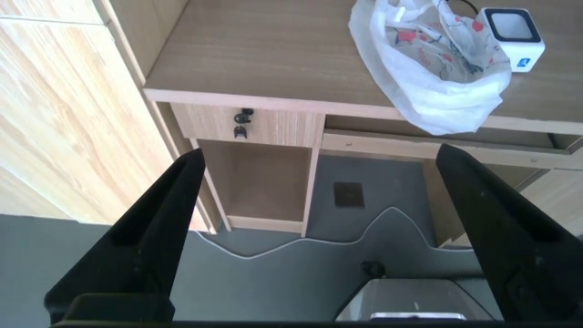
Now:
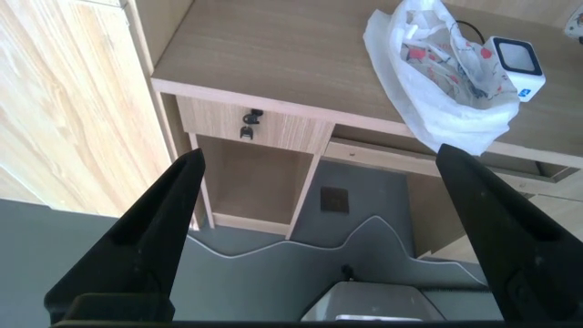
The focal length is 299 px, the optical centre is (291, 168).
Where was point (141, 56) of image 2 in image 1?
[131, 69]
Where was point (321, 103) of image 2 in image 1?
[307, 95]
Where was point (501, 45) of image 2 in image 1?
[493, 15]
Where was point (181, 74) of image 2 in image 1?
[171, 82]
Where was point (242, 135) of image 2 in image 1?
[237, 135]
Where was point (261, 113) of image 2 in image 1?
[252, 111]
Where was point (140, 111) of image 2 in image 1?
[140, 121]
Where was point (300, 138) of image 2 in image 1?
[294, 132]
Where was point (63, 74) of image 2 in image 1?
[66, 94]
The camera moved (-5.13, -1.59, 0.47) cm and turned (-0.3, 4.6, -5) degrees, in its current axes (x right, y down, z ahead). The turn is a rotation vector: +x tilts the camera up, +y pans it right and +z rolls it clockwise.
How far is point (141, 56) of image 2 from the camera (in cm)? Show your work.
Same point in image 1: (131, 69)
Lens distortion: small
Corrected for the turn = (131, 69) rotated by (0.3, -4.6, 5) degrees = (108, 47)
Shift in x = 108 - 141 = -33 px
Pixels from centre = 108 - 291 = -183 px
Depth = (focal length × move right - pixels from centre × move ahead) / shift = (299 × (-5.13) - (-183) × 0.47) / (-33) = (-1533.87 - (-86.01)) / (-33) = -1447.86 / (-33) = 43.9 cm
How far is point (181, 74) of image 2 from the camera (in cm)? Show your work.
Same point in image 1: (171, 82)
Lens distortion: small
Corrected for the turn = (171, 82) rotated by (0.3, -4.6, 5) degrees = (150, 66)
Shift in x = 150 - 181 = -31 px
Pixels from centre = 150 - 291 = -141 px
Depth = (focal length × move right - pixels from centre × move ahead) / shift = (299 × (-5.13) - (-141) × 0.47) / (-31) = (-1533.87 - (-66.27)) / (-31) = -1467.6 / (-31) = 47.3 cm
